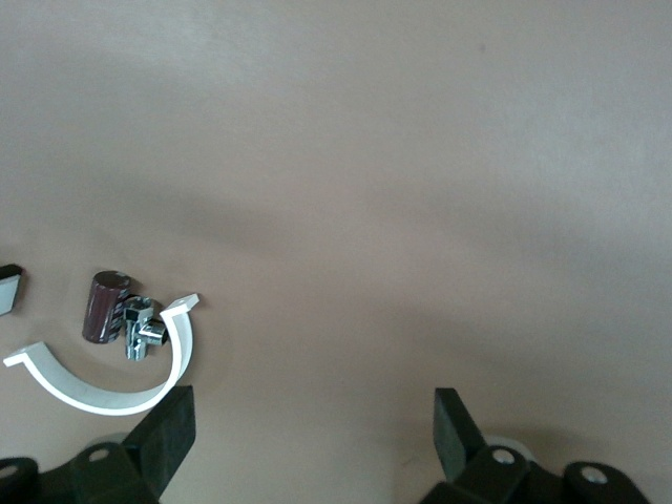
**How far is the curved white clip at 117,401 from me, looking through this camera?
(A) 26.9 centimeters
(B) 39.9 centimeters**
(B)

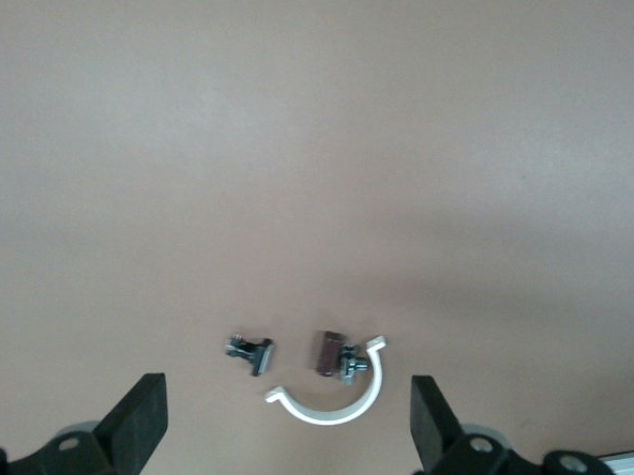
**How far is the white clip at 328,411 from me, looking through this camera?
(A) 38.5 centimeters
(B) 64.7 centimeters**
(B)

